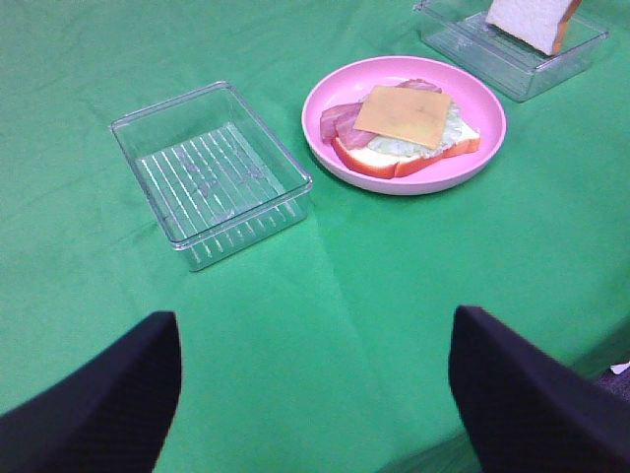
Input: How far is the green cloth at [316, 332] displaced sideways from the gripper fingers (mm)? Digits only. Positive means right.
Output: +6
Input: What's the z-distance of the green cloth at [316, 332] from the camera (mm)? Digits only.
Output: 387
